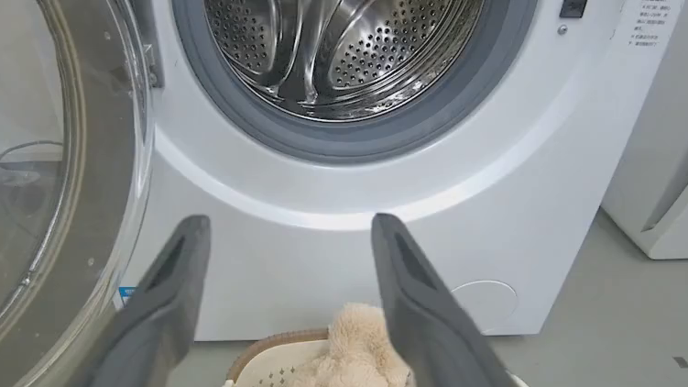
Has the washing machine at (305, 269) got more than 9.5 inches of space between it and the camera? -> yep
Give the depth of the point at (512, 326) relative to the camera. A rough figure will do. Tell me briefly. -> Approximately 26 inches.
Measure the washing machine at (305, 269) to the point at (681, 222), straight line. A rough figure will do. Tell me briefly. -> Just about 27 inches.
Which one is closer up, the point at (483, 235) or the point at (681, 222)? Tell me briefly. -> The point at (483, 235), by the look of it.
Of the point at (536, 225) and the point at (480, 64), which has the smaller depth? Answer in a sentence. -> It's the point at (480, 64).
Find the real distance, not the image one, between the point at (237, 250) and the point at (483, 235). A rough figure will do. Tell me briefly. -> Straight line: 12 inches.
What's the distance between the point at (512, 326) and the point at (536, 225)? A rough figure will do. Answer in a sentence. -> They're about 7 inches apart.
